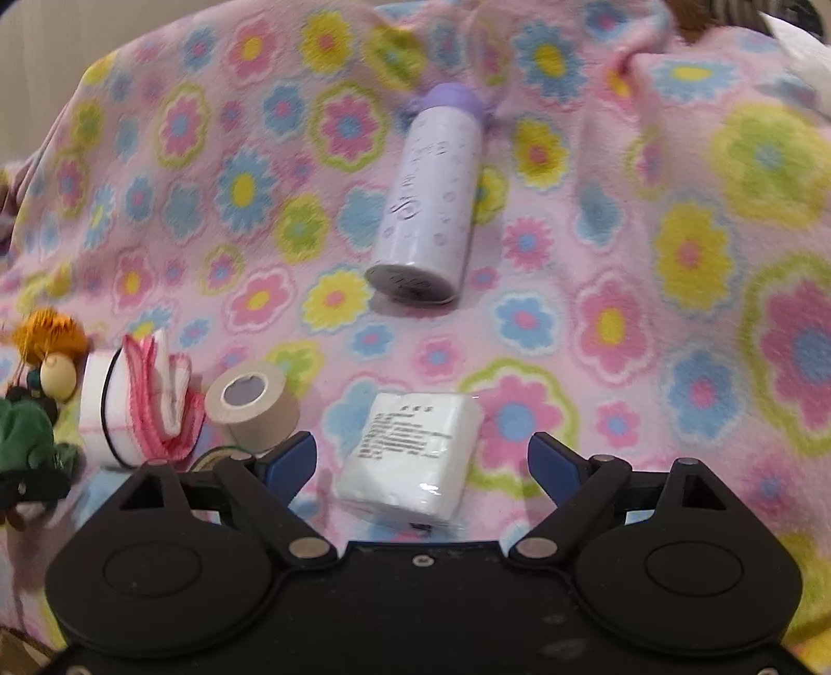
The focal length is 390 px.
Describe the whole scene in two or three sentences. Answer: A soft pink blanket with colourful flowers is spread out, with a pale bottle with a purple cap lying on it. Nearer the camera are a white wrapped packet, a beige tape roll, a folded white and pink cloth held by a dark band, and some small toy-like items at the left. A black gripper with blue pads on its jaws fills the bottom of the view.
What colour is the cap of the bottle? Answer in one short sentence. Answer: The bottle's cap is purple.
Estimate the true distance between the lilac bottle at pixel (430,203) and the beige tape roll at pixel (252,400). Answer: About 159 mm.
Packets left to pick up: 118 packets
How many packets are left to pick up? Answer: 118 packets
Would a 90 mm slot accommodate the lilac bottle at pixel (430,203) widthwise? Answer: Yes.
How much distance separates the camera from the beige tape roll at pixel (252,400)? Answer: About 183 mm.
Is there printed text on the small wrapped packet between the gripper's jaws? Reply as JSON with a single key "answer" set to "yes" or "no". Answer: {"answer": "yes"}
